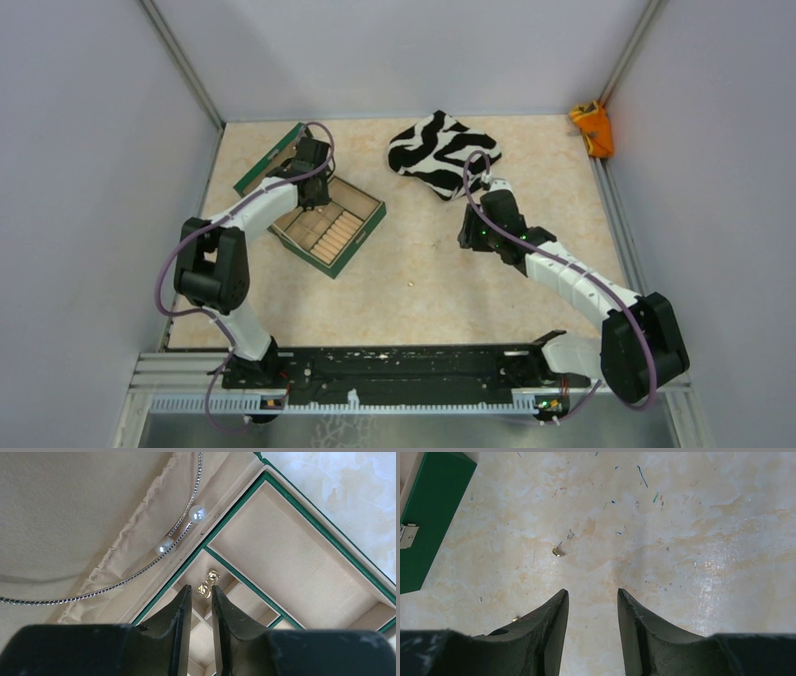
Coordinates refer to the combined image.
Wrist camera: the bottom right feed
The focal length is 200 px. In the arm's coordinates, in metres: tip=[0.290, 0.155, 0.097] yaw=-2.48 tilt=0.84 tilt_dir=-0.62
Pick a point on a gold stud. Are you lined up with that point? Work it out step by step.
Gold stud: at (557, 551)
Where the gripper would land if lowered vertically: (616, 578)
Offset right in the picture ≈ -0.072 m
Offset up in the picture ≈ 0.030 m
Picture right, in the arm's axes = (cos(yaw), sin(yaw)) = (cos(-2.48), sin(-2.48)) = (-0.789, -0.614)
Picture up, in the arm's axes = (-sin(yaw), cos(yaw)) = (0.614, -0.789)
Move = offset right · picture right + offset up · picture up = -0.072 · (-0.789, -0.614) + 0.030 · (0.614, -0.789) = (0.075, 0.021) m
Goal = tip + move = (0.290, 0.155) + (0.075, 0.021) = (0.365, 0.176) m
Distance to move = √(0.075² + 0.021²) = 0.078 m
Lined up (within 0.02 m)? 0.078 ≥ 0.02, so no
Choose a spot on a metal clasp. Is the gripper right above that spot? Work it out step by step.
Metal clasp: at (408, 537)
Where the gripper would land if lowered vertically: (616, 578)
Offset right in the picture ≈ -0.252 m
Offset up in the picture ≈ 0.046 m
Picture right, in the arm's axes = (cos(yaw), sin(yaw)) = (cos(-2.48), sin(-2.48)) = (-0.789, -0.614)
Picture up, in the arm's axes = (-sin(yaw), cos(yaw)) = (0.614, -0.789)
Move = offset right · picture right + offset up · picture up = -0.252 · (-0.789, -0.614) + 0.046 · (0.614, -0.789) = (0.227, 0.118) m
Goal = tip + move = (0.290, 0.155) + (0.227, 0.118) = (0.517, 0.273) m
Distance to move = √(0.227² + 0.118²) = 0.256 m
Lined up (within 0.02 m)? 0.256 ≥ 0.02, so no
